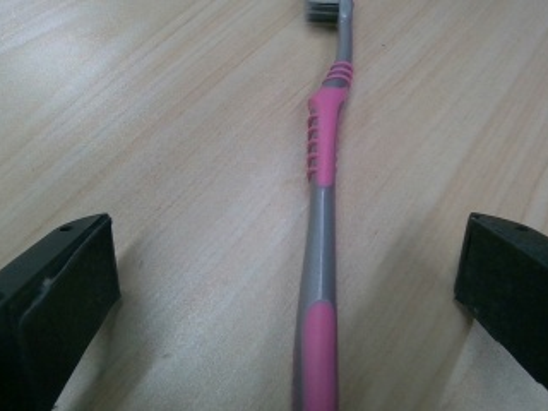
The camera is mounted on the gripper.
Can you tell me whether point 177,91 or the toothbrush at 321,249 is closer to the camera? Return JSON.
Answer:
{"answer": "toothbrush at 321,249"}
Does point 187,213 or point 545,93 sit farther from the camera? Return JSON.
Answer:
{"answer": "point 545,93"}
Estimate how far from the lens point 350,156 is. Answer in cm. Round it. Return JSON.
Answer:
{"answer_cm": 12}
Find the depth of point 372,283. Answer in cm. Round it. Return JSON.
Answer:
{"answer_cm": 10}
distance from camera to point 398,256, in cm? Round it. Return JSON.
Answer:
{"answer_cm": 11}
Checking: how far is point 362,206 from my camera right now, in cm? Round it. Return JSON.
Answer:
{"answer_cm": 11}
